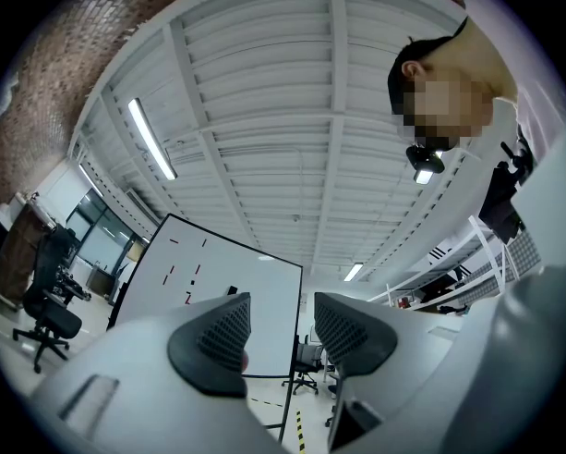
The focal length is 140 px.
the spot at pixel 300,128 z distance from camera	139.6 centimeters
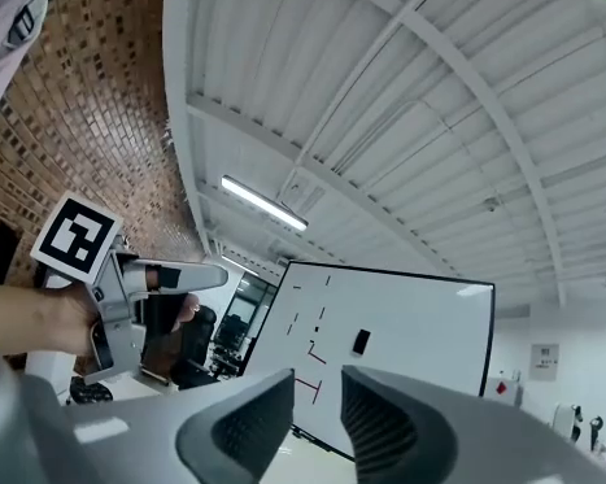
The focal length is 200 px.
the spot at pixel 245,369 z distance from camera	103.7 centimeters
